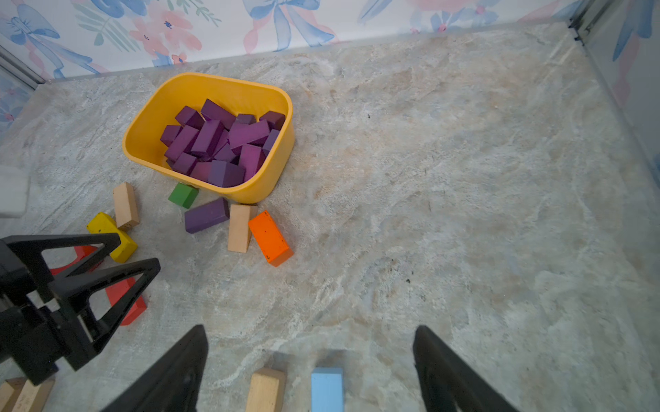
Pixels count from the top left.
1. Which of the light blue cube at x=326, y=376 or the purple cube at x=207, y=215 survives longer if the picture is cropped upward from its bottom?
The purple cube
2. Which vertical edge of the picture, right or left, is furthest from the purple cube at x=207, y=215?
Right
